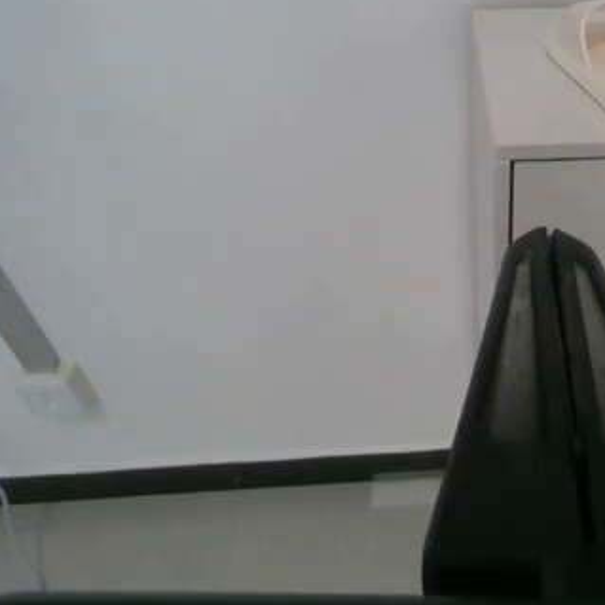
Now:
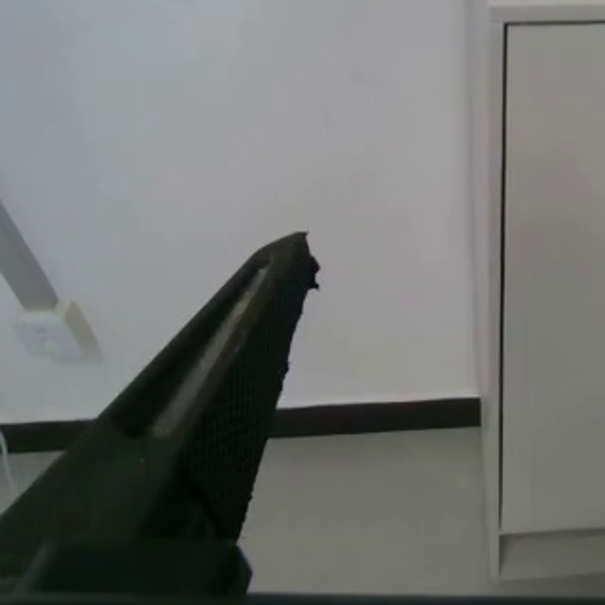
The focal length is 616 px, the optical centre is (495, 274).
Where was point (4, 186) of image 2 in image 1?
[7, 258]
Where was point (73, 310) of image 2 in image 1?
[75, 371]
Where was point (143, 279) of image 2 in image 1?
[145, 343]
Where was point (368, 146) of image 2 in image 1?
[371, 218]
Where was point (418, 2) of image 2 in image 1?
[422, 84]
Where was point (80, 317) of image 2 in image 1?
[83, 378]
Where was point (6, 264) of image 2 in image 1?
[9, 331]
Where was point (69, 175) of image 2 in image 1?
[72, 247]
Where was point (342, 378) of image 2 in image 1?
[343, 432]
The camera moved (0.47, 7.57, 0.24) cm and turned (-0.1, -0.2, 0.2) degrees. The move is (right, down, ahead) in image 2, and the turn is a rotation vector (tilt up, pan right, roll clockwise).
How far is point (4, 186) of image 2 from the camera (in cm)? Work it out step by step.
In image 1: (7, 258)
Lens distortion: too large to triangulate
Depth ~ 63.5 cm
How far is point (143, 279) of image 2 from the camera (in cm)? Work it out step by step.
In image 1: (145, 343)
Lens distortion: small
Without the rotation = (145, 343) rotated by (0.1, 0.2, -0.2) degrees = (148, 343)
Disparity in y = 343 - 279 = 64 px
Pixels from centre = 343 - 274 = 69 px
Depth = (focal length * move down - pixels from centre * move ahead) / disparity = (616 * 7.57 - 69 * 0.24) / 64 = (4663.12 - 16.56) / 64 = 4646.56 / 64 = 72.6 cm
